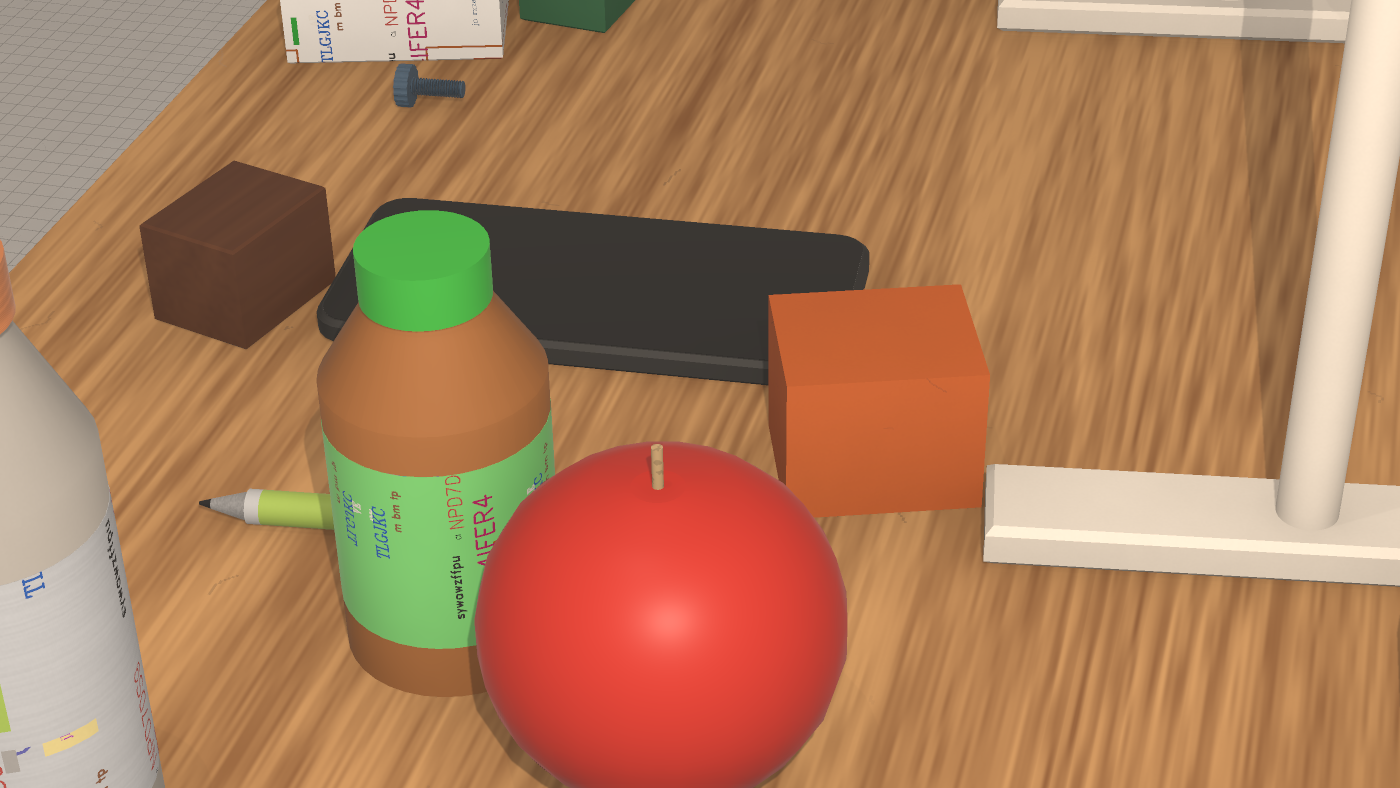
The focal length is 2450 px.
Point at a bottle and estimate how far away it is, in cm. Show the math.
Location: (427, 445)
Edges: (413, 211), (468, 694)
Apparent size = sqrt((468 - 413)^2 + (694 - 211)^2) = 486 px
Physical size ≈ 11.6 cm
Depth = focal length * physical size / apparent size = 2450 * 11.6 / 486 = 58.5 cm
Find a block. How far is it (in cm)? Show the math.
Location: (877, 400)
Edges: (872, 289), (885, 512)
Apparent size = sqrt((885 - 872)^2 + (512 - 289)^2) = 223 px
Physical size ≈ 5.9 cm
Depth = focal length * physical size / apparent size = 2450 * 5.9 / 223 = 64.8 cm
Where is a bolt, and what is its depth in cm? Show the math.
Location: (421, 86)
Edges: (394, 85), (464, 85)
Apparent size = 464 - 394 = 70 px
Physical size ≈ 2.3 cm
Depth = focal length * physical size / apparent size = 2450 * 2.3 / 70 = 80.5 cm
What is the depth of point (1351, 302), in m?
0.571
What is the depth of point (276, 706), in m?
0.578
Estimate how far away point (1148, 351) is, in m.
0.697
